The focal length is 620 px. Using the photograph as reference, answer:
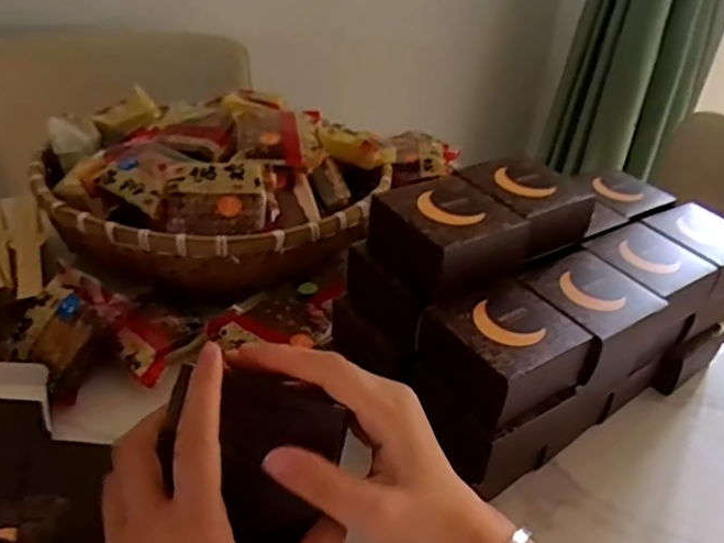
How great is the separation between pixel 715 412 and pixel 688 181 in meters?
0.579

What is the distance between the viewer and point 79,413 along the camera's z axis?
50.6 cm

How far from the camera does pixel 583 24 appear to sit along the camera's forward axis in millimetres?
1408

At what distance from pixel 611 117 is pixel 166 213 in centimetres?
115.5

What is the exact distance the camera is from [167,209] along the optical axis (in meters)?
0.559

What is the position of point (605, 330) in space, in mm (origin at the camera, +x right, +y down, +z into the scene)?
(171, 41, 426)

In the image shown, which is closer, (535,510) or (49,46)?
(535,510)

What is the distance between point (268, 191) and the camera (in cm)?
58.6

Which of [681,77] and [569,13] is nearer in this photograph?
[681,77]

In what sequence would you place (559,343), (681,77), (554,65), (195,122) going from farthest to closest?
(554,65), (681,77), (195,122), (559,343)

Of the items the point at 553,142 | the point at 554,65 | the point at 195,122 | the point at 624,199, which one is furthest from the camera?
the point at 554,65

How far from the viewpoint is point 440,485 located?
314 mm

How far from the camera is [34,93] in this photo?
0.962 meters

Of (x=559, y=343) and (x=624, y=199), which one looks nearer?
(x=559, y=343)

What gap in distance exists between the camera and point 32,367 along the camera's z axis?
50.5 cm

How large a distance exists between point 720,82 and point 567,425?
1.327 meters

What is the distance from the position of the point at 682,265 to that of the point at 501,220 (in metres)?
0.177

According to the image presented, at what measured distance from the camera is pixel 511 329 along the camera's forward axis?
418mm

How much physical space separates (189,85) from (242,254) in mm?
602

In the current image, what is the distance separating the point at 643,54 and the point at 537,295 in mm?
1111

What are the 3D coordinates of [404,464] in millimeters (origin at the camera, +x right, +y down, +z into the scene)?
(21, 94, 303)

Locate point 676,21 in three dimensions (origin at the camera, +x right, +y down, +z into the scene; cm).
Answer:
(66.5, -53.0, 127.2)

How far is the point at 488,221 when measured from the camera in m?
0.440
